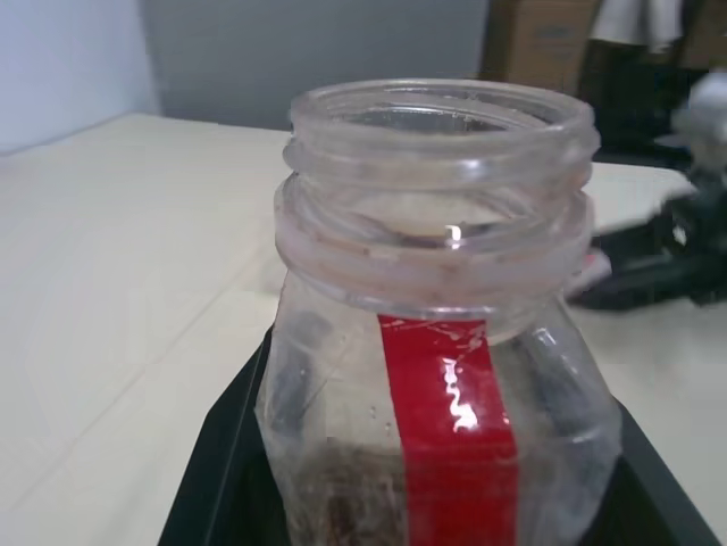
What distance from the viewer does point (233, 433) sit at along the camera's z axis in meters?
0.06

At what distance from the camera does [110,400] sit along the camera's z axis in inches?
8.73

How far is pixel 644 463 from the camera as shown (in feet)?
0.21

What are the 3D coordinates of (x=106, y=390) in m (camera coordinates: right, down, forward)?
(-0.132, 0.059, 0.227)

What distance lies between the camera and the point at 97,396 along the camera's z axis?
22.4cm

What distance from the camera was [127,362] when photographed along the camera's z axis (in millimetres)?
245

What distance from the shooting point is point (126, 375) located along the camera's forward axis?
0.24 meters

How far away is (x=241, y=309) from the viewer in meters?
0.29

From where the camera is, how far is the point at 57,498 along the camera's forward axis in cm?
18.0

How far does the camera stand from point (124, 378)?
23.4cm
